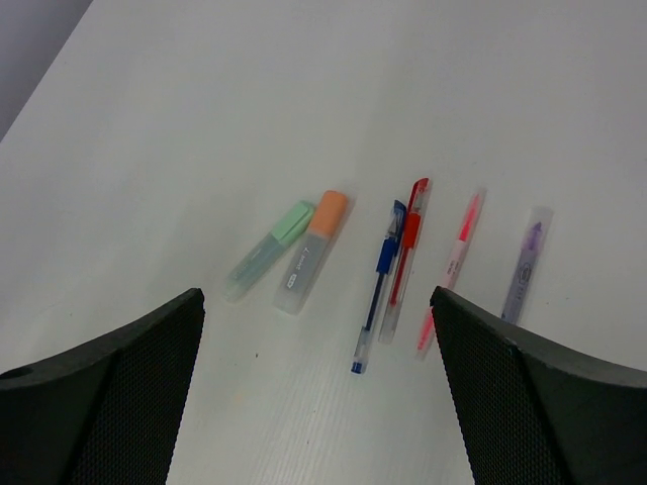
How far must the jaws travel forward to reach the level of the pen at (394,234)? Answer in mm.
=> approx. 145 mm
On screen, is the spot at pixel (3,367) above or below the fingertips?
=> below
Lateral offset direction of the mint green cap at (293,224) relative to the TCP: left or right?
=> left
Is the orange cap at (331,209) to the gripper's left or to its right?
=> right
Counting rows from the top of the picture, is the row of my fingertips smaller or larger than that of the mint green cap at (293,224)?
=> larger
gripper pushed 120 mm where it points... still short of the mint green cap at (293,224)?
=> yes
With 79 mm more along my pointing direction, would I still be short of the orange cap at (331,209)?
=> yes
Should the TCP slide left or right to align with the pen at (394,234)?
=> right
